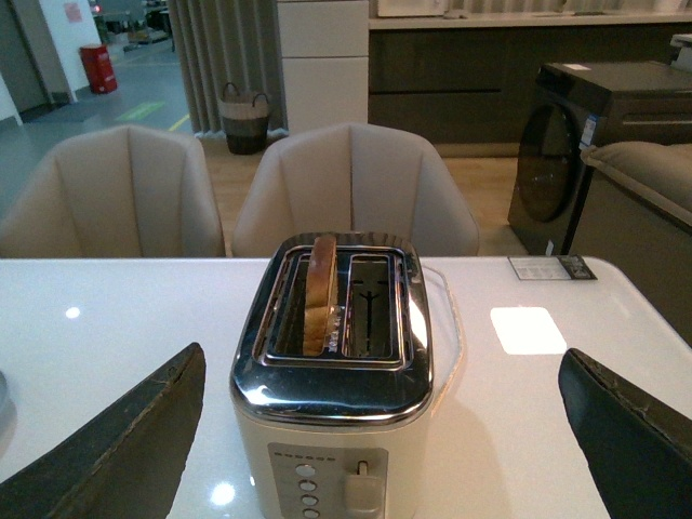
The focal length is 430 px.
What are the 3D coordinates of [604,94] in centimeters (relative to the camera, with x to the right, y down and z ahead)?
(94.5, -62.0, 155.7)

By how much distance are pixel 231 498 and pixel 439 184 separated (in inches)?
26.90

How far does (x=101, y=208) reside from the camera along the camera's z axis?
3.132 ft

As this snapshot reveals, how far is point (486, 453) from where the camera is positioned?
461 mm

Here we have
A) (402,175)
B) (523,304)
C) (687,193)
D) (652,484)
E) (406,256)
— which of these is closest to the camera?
(652,484)

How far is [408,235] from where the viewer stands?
0.94 meters

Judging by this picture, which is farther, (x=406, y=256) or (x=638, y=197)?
(x=638, y=197)

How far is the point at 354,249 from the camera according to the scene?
447 millimetres

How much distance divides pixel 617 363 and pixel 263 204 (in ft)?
2.12

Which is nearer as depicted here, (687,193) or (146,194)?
(146,194)

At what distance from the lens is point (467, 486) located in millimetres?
430

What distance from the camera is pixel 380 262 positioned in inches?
17.38

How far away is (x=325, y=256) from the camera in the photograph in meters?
0.38

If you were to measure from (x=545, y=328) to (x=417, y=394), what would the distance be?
0.41 meters

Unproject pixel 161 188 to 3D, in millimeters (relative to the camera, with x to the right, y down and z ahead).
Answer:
(-400, -164, 930)

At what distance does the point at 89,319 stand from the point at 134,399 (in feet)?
2.24

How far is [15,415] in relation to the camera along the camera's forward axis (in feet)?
1.66

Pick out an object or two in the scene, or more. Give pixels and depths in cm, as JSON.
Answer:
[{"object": "toaster", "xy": [335, 431], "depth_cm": 28.2}, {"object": "bread", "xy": [318, 293], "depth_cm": 34.8}]
